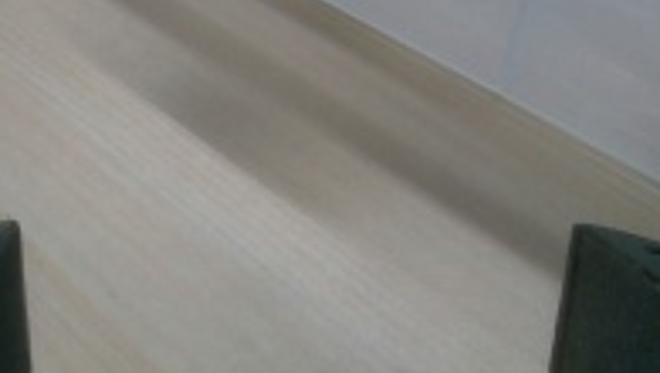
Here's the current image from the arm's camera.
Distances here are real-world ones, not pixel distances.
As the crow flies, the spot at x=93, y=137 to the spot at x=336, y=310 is 8.1 centimetres.
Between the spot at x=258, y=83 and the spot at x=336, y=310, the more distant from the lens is the spot at x=258, y=83.
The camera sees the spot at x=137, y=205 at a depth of 18.1 centimetres.
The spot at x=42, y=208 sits 18.1 centimetres from the camera.
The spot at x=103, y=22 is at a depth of 21.5 centimetres.
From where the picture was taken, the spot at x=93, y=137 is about 19.2 centimetres away.
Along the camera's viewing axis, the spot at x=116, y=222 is 17.8 centimetres out.
